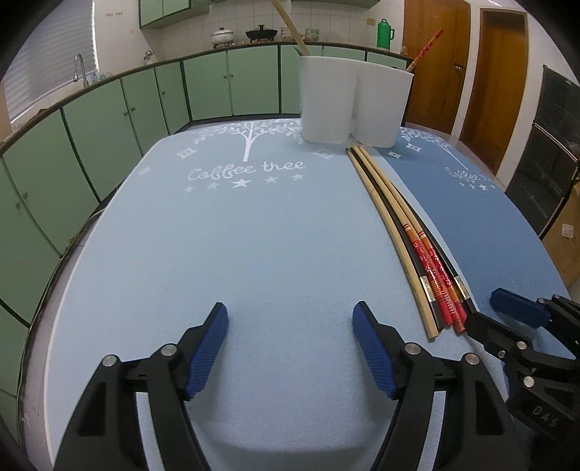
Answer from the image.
which nearer the surface at column 225, row 430 vs the surface at column 431, row 108 ... the surface at column 225, row 430
the surface at column 438, row 242 behind the surface at column 249, row 325 (depth) ... 4.1 centimeters
Euclidean the surface at column 225, row 430–the light blue mat @ column 218, row 236 ... 13.5 centimeters
depth to the light blue mat @ column 218, row 236 ... 16.6 centimeters
the surface at column 233, row 67 farther than the surface at column 366, row 342 by ... 136.7 centimeters
the surface at column 366, row 342 to the surface at column 431, row 108 dist ... 297.9 centimeters
